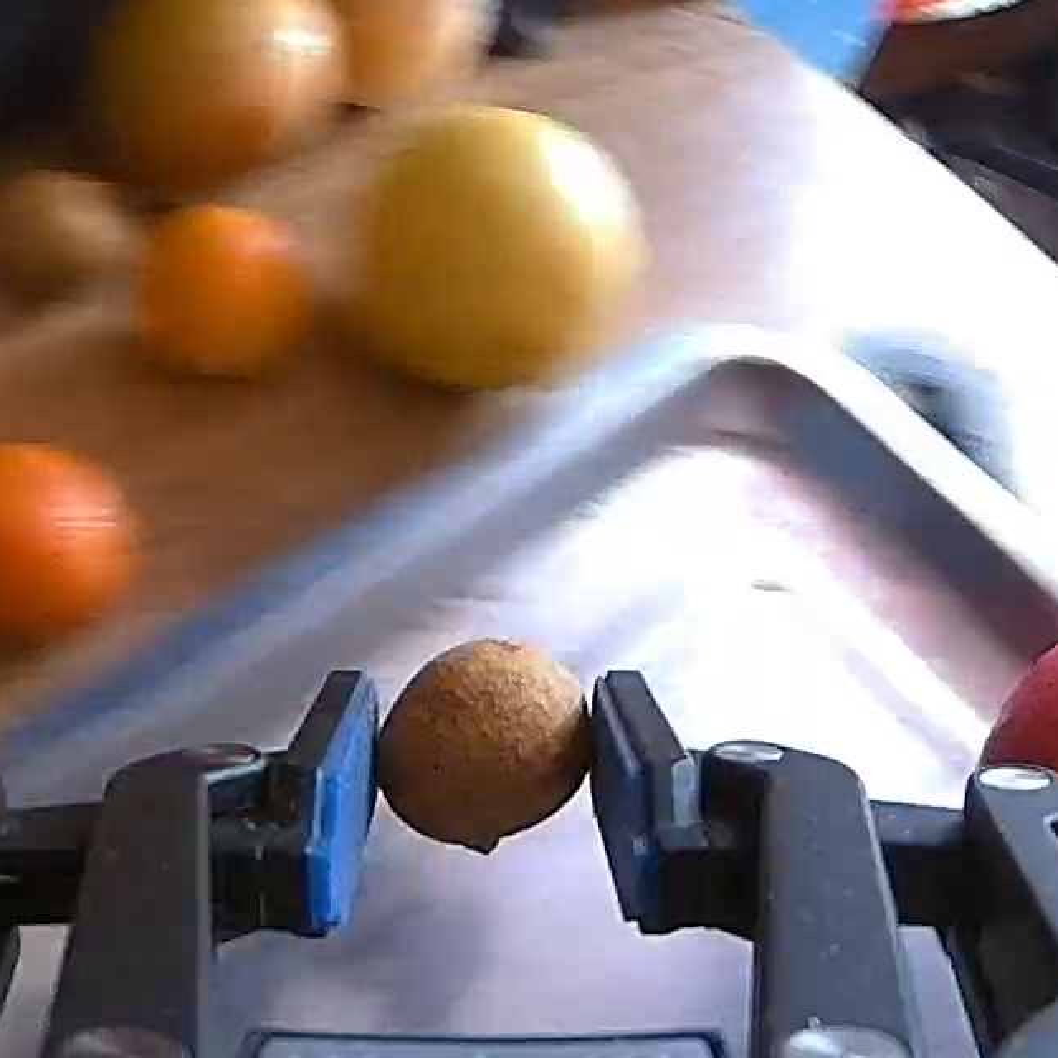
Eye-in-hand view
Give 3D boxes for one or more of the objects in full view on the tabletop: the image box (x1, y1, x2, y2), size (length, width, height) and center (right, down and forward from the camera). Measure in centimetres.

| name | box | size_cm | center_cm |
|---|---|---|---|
| orange tangerine | [134, 205, 316, 377] | [3.5, 2.2, 3.0] | [-6.0, -4.2, 23.4] |

